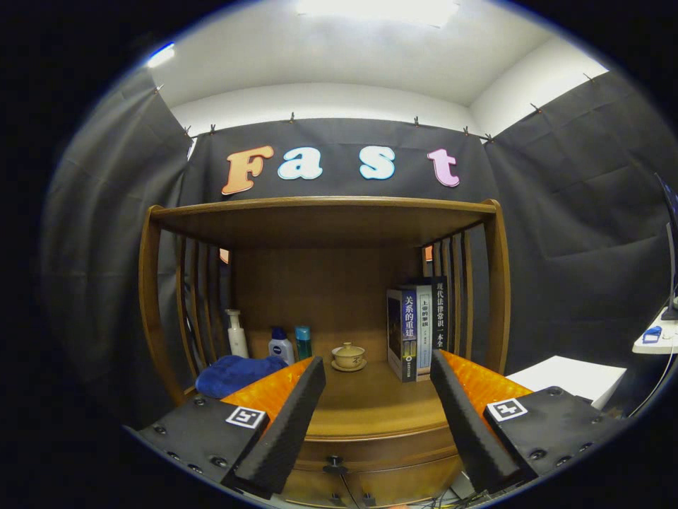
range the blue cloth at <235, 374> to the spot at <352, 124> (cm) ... 136.9
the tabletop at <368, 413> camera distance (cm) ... 29.3
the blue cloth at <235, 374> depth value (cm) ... 35.3
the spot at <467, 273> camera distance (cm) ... 34.6
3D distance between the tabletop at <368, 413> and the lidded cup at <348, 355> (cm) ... 18.4
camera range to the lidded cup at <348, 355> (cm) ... 47.0
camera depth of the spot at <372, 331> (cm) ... 56.2
